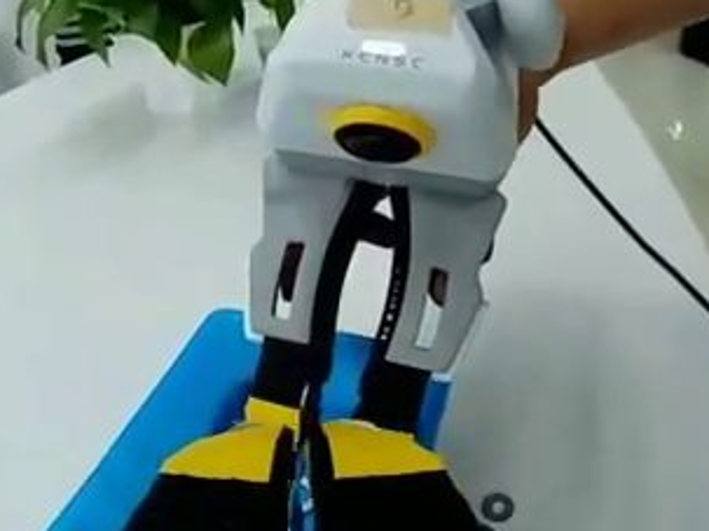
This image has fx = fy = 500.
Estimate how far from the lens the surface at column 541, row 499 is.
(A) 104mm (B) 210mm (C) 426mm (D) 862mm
(B)
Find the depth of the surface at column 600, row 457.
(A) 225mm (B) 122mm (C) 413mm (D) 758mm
(A)
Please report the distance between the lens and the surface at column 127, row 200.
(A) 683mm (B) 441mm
(B)
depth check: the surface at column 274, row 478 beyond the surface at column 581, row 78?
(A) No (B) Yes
(A)
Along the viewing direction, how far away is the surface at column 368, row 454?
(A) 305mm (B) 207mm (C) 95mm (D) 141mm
(C)
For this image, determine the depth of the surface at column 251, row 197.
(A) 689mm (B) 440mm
(B)
